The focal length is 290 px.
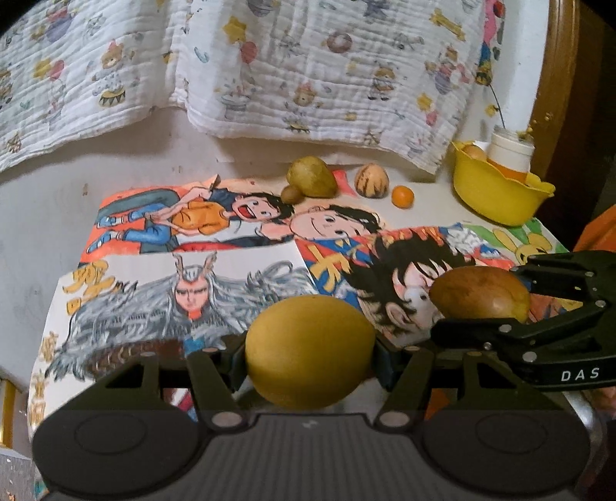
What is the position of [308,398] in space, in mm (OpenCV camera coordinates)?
(-1, 54, 109)

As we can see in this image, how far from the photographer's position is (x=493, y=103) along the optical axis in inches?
17.07

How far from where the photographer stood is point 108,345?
0.17 m

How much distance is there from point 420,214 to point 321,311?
0.34 metres

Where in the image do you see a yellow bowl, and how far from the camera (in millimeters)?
(497,197), 379 millimeters

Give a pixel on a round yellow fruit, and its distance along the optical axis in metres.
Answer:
(310,351), 0.108 metres

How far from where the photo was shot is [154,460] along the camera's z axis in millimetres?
39

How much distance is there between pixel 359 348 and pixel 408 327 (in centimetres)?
13.7

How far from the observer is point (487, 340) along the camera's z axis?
12.8 centimetres

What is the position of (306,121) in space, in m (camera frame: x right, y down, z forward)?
(-0.006, -0.191, 0.343)

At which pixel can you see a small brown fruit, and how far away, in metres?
[292, 194], 0.365 metres

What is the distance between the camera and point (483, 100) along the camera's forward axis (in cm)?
42.0

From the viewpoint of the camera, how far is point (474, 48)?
0.990 feet

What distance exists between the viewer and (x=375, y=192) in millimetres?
408

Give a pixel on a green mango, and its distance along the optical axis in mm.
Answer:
(312, 177), 365 mm

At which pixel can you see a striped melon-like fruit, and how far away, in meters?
(372, 180), 0.397 meters

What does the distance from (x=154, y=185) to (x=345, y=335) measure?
362mm

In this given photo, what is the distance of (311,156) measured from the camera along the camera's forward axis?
0.37 meters

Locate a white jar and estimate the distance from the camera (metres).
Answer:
[510, 152], 0.354 metres

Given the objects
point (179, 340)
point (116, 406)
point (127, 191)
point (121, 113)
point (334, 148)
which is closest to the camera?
point (116, 406)

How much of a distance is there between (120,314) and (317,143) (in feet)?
1.05

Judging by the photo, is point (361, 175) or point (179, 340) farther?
point (361, 175)

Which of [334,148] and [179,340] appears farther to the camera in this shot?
[334,148]
